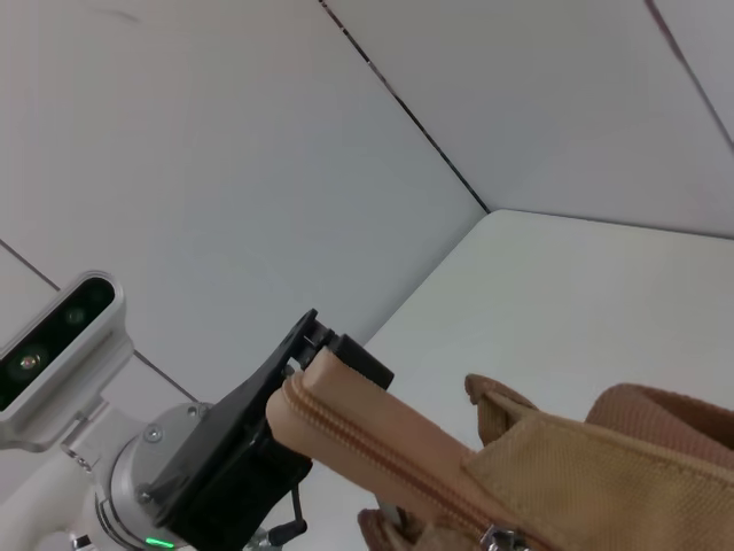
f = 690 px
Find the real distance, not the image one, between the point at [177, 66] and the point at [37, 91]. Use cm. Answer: 13.1 centimetres.
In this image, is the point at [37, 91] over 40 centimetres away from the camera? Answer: Yep.
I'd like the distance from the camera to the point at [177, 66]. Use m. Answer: 0.700 metres.
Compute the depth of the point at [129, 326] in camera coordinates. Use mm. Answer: 725 millimetres.
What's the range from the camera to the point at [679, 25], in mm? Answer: 413 millimetres.
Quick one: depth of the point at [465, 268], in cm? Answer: 78.0 centimetres.
